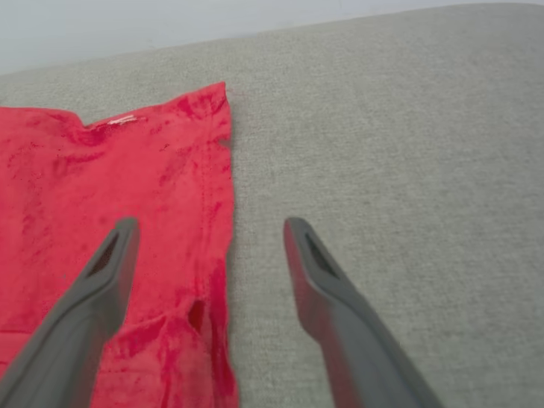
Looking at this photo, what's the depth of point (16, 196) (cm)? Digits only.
19.5
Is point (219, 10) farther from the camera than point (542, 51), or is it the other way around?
point (219, 10)
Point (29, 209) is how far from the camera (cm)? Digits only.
19.1
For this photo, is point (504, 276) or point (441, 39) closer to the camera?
point (504, 276)
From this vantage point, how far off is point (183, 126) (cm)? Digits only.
23.8
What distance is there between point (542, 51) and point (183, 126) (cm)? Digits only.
28.1
